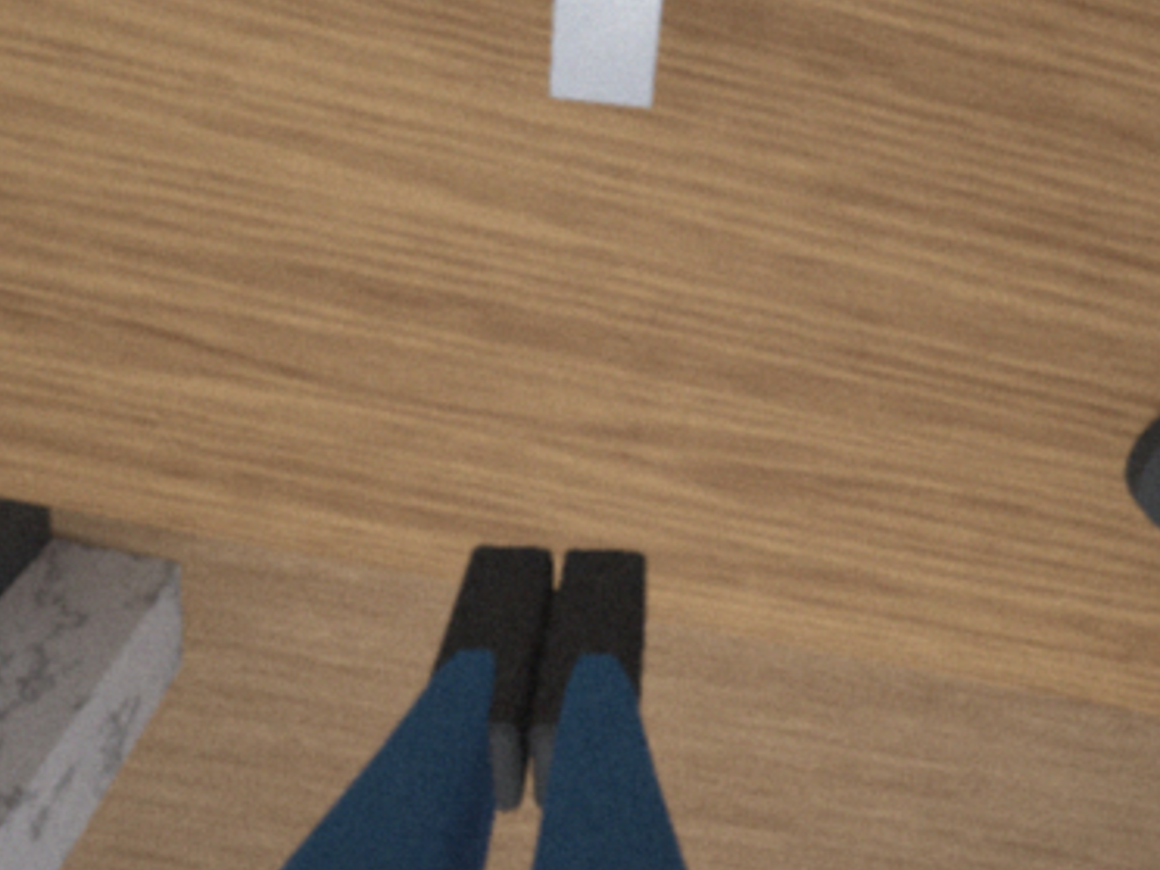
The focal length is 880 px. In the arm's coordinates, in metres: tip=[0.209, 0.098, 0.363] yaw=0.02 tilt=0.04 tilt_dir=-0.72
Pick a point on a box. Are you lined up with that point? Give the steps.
Box: at (606, 20)
Spot straight below the gripper: (636, 39)
Error right in the image ≈ -0.012 m
Error up in the image ≈ 0.006 m
Image right, in the arm's axes = (cos(yaw), sin(yaw)) = (cos(0.02), sin(0.02)) = (1.000, 0.020)
Image up, in the arm's axes = (-sin(yaw), cos(yaw)) = (-0.020, 1.000)
Move = error right × image right + error up × image up = -0.012 × (1.000, 0.020) + 0.006 × (-0.020, 1.000) = (-0.012, 0.006) m
Target = tip + move = (0.209, 0.098) + (-0.012, 0.006) = (0.197, 0.104) m
Length of the move = √((-0.012)² + 0.006²) = 0.013 m
Lined up (within 0.02 m)? 0.013 < 0.02, so yes
